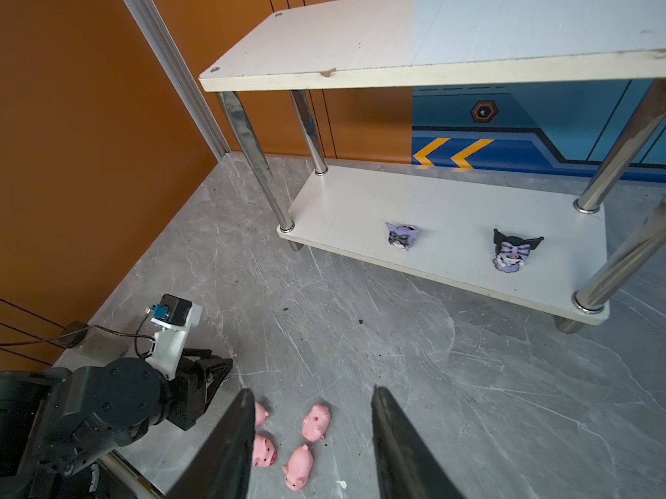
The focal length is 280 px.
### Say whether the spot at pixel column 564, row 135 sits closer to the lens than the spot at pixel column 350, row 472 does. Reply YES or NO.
NO

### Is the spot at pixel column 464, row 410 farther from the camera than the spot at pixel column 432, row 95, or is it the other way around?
spot at pixel column 432, row 95

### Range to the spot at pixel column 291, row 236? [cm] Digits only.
54.3

